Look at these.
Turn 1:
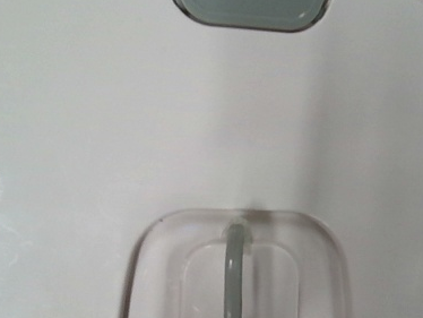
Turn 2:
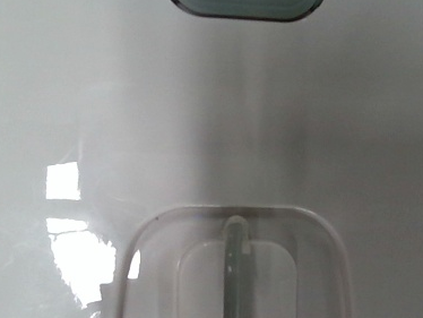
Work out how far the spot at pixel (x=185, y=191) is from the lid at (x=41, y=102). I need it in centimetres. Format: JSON {"value_cm": 8.5}
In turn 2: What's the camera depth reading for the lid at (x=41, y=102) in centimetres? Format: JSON {"value_cm": 23.6}
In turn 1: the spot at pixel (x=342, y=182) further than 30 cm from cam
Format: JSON {"value": false}
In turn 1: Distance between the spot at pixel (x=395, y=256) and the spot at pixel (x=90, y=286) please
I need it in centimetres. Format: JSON {"value_cm": 12.9}
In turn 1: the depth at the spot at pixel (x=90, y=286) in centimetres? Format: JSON {"value_cm": 17.9}
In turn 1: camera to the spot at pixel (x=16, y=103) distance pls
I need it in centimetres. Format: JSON {"value_cm": 18.3}
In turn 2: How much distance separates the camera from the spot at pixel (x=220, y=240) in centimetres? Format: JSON {"value_cm": 22.8}
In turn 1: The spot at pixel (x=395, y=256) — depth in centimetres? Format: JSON {"value_cm": 18.0}
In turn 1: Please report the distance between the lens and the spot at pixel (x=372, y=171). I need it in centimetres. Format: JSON {"value_cm": 18.3}
